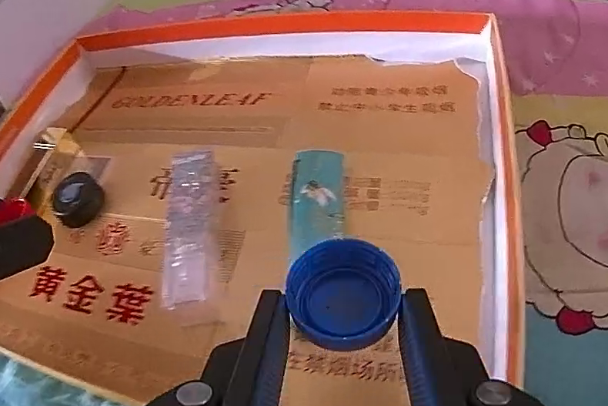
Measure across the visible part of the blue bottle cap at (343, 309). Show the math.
Real size ~ 3.1 cm
Edges: (343, 237), (343, 351)
Apparent size = 351 - 237 = 114 px
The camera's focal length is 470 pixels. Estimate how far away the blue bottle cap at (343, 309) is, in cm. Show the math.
Distance from the camera = focal length * real size / apparent size = 470 * 3.1 / 114 = 12.8 cm
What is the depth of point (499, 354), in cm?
15.2
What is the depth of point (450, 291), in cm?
17.9
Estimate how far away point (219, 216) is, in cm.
21.5
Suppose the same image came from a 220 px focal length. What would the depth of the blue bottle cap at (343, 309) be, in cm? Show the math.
Distance from the camera = focal length * real size / apparent size = 220 * 3.1 / 114 = 6.0 cm
